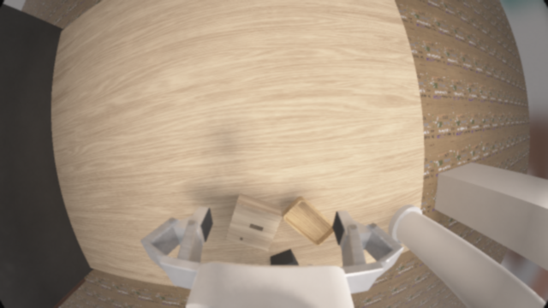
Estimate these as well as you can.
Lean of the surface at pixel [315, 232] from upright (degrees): 90°
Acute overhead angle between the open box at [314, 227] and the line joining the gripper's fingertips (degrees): 42°
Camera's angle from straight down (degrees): 7°
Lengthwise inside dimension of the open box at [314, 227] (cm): 9cm
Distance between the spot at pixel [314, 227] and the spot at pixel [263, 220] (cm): 11cm
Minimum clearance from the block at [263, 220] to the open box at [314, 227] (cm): 1cm
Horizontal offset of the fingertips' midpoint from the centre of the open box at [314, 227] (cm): 12cm
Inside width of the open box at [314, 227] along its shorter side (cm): 4cm
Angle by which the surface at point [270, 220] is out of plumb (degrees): 90°
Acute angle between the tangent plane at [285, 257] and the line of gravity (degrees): 0°
